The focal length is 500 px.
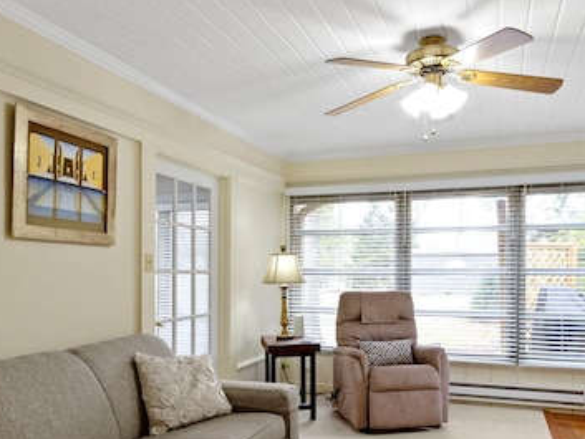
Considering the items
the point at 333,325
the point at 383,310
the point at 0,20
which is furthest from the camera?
the point at 333,325

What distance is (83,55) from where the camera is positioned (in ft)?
9.36

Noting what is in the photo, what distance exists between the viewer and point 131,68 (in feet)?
10.3

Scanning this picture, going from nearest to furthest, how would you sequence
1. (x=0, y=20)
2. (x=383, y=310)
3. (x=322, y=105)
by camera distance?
(x=0, y=20), (x=322, y=105), (x=383, y=310)

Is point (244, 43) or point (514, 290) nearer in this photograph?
point (244, 43)

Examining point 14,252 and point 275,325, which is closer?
point 14,252

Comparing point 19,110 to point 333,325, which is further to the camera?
point 333,325

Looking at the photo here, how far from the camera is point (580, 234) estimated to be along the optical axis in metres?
4.18

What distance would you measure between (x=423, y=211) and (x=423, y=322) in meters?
1.10

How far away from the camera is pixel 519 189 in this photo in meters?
4.45

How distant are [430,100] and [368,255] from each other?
105 inches

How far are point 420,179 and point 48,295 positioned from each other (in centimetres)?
337

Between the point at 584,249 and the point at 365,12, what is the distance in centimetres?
313

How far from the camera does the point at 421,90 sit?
8.34 feet

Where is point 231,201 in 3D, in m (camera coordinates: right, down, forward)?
(-0.48, -0.14, 4.21)

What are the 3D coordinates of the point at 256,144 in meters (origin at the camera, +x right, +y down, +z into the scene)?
(-0.31, -0.67, 4.72)

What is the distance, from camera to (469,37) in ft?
8.28

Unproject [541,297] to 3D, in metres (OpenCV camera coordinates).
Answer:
(2.28, 0.71, 4.28)

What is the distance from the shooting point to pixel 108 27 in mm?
2640

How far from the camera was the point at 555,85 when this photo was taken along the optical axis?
2275 mm

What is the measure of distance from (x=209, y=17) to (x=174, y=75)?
81cm

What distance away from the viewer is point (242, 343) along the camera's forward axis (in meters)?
4.30

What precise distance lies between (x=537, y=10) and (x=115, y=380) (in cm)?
268
